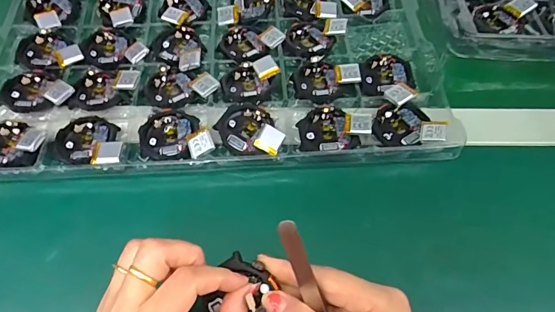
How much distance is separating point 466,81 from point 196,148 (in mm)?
336

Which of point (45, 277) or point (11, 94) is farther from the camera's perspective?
point (11, 94)

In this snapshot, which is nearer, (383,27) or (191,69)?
(191,69)

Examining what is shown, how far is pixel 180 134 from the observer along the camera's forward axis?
35.2cm

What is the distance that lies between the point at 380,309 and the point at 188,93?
261mm

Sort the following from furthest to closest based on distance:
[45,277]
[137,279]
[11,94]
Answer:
[11,94], [45,277], [137,279]

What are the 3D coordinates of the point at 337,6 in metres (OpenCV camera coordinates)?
(0.066, -0.166, 0.445)

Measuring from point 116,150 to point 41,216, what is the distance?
8.1 cm

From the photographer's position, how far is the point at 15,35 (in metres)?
0.416

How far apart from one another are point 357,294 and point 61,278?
0.753 ft

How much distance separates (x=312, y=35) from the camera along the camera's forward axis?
0.428 meters

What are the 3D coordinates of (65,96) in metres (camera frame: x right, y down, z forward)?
(-0.193, -0.054, 0.366)

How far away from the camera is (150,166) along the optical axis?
0.340 meters

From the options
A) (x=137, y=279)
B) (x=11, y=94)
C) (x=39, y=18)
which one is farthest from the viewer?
(x=39, y=18)

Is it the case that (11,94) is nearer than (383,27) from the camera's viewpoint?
Yes

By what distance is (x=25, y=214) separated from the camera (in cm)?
32.9

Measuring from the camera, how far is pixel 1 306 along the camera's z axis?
0.982 ft

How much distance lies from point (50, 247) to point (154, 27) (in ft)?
0.805

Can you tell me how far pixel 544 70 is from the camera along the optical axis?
429 mm

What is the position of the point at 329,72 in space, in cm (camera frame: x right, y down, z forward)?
(5.1, -8.2, 39.4)

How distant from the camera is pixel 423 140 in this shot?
0.345 metres

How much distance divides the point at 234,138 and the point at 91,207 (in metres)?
0.131

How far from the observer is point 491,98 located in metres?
0.471
